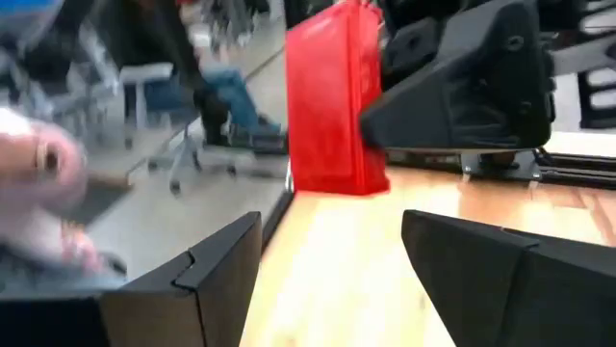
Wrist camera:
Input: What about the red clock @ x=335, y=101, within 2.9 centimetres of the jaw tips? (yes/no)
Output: No.
